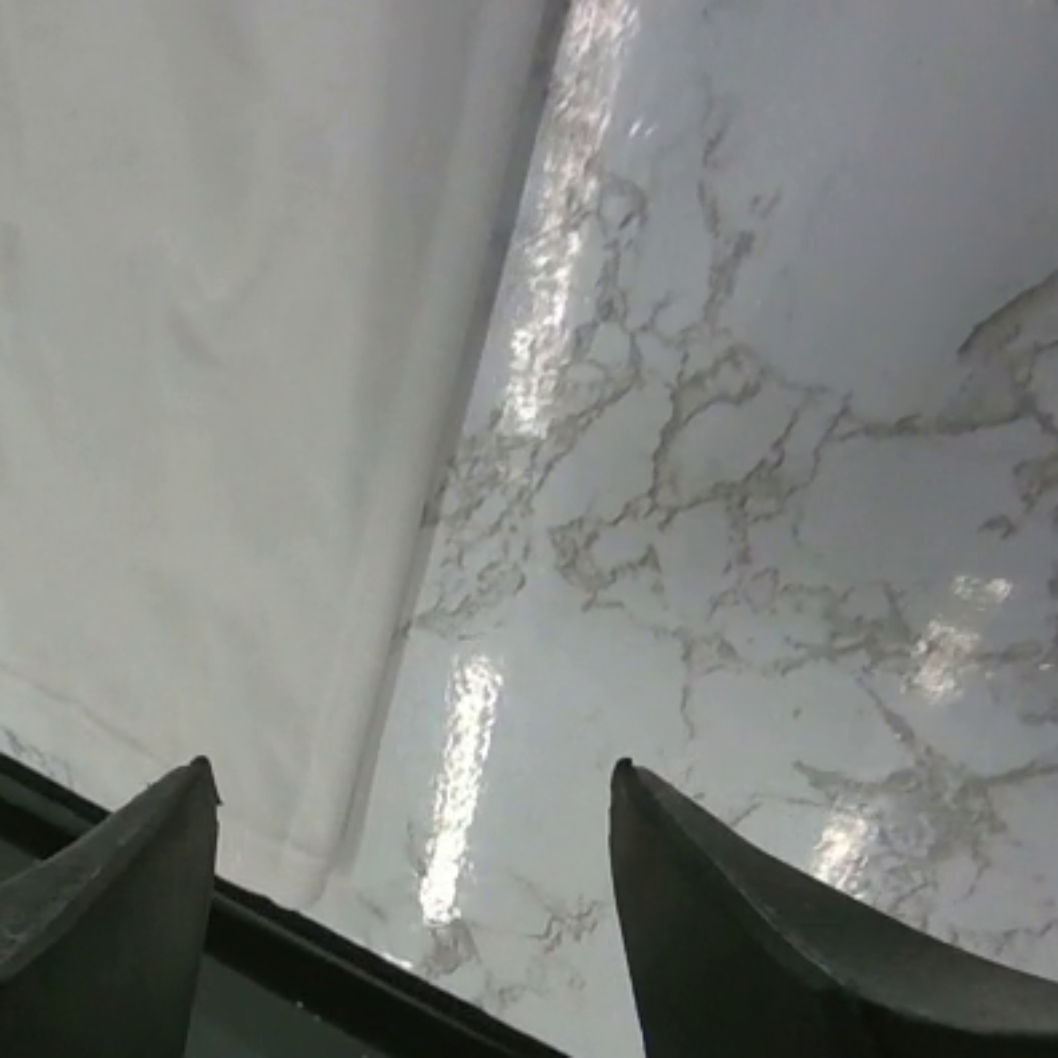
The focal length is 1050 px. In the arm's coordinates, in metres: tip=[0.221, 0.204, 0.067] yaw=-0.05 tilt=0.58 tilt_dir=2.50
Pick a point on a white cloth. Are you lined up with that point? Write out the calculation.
White cloth: at (111, 279)
Where the gripper would land: (561, 610)
Gap right in the picture: about -0.096 m
Gap up in the picture: about 0.049 m
Picture right, in the arm's axes = (cos(yaw), sin(yaw)) = (cos(-0.05), sin(-0.05)) = (0.999, -0.050)
Picture up, in the arm's axes = (-sin(yaw), cos(yaw)) = (0.050, 0.999)
Move = gap right * picture right + gap up * picture up = -0.096 * (0.999, -0.050) + 0.049 * (0.050, 0.999) = (-0.093, 0.054) m
Target = tip + move = (0.221, 0.204) + (-0.093, 0.054) = (0.128, 0.258) m
Distance to move = sqrt((-0.093)^2 + 0.054^2) = 0.108 m
Lined up (within 0.02 m)? 0.108 >= 0.02, so no
